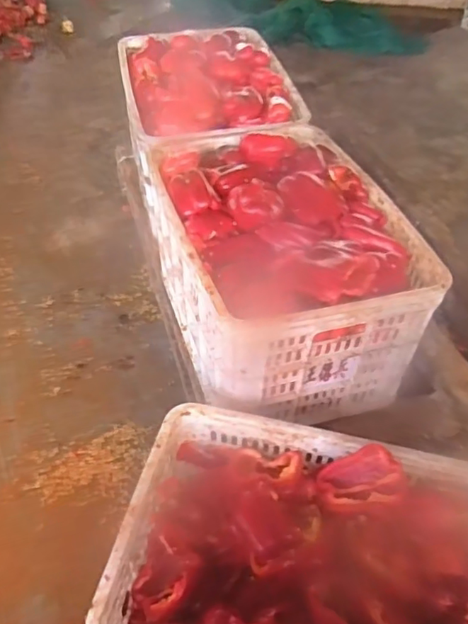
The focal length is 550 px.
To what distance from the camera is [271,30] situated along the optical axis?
2.46 metres

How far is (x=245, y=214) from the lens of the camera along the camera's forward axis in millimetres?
937

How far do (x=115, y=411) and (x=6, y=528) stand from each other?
309 millimetres

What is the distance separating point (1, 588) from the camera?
2.834 feet

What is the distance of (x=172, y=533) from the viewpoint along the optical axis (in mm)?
711

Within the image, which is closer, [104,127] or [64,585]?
[64,585]

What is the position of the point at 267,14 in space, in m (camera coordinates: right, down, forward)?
(0.135, -1.219, 2.410)

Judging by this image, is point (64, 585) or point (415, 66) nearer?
point (64, 585)

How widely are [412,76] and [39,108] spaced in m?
1.38

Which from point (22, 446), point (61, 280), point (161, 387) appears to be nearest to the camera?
point (22, 446)

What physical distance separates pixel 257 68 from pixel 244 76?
43mm

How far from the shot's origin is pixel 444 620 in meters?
0.70

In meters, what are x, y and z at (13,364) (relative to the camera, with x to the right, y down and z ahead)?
(-0.486, 0.117, 1.184)

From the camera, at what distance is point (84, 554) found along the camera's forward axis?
0.92m

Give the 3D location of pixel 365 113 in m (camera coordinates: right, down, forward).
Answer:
(0.456, -0.684, 2.019)

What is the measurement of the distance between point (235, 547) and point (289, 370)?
0.27 metres

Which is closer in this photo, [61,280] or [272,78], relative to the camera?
[272,78]

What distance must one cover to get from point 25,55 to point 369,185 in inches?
77.40

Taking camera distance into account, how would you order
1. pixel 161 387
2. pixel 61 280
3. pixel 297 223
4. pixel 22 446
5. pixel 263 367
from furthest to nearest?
pixel 61 280
pixel 161 387
pixel 22 446
pixel 297 223
pixel 263 367

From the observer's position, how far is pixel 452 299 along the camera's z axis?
1278 mm

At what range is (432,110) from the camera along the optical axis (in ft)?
6.62

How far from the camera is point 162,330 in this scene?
1.29 metres

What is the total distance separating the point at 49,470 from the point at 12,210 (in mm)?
890
